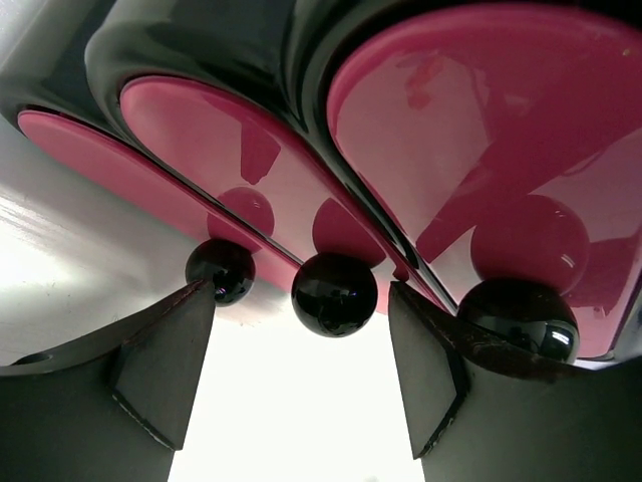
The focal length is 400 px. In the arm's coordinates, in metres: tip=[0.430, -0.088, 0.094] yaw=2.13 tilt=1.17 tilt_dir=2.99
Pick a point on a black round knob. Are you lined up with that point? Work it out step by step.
Black round knob: pixel (333, 286)
Spot straight below the gripper: (299, 289)
Gap right in the image ≈ -0.012 m (as if seen from straight overhead; perspective puts the point's pixel right of the landing spot)
Gap up in the image ≈ 0.007 m
Image right, in the arm's axes = (cos(yaw), sin(yaw)) = (cos(2.13), sin(2.13)) = (-0.531, 0.848)
Image up, in the arm's axes = (-sin(yaw), cos(yaw)) = (-0.848, -0.531)
Move = gap right × image right + gap up × image up = -0.012 × (-0.531, 0.848) + 0.007 × (-0.848, -0.531) = (0.000, -0.014) m
New position = tip + move = (0.430, -0.088) + (0.000, -0.014) = (0.430, -0.102) m
Length of the move = √(0.000² + (-0.014)²) = 0.014 m
Lined up (within 0.02 m)? 0.014 < 0.02, so yes
